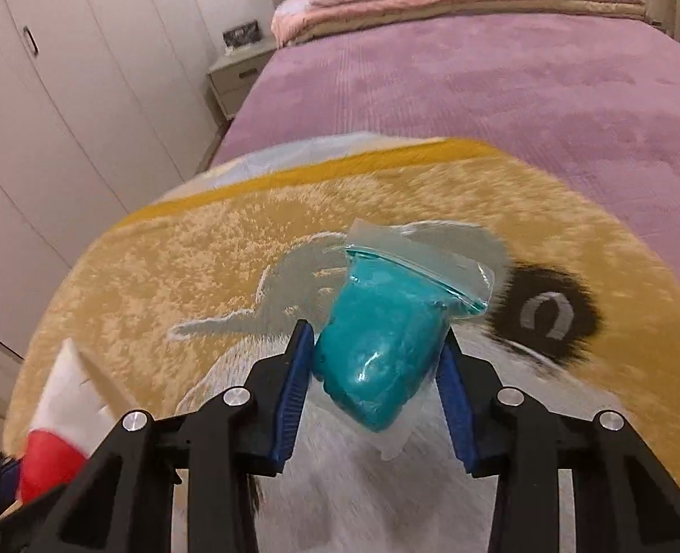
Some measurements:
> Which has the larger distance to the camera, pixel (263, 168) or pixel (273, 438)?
Pixel (263, 168)
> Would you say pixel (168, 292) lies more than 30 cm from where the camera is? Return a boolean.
False
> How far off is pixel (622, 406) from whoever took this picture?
10.5 cm
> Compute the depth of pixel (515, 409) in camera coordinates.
7.0 cm
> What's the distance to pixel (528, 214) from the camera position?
17.0 cm
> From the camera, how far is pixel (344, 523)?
12.0 cm
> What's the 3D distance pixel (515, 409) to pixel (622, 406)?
8.9 cm
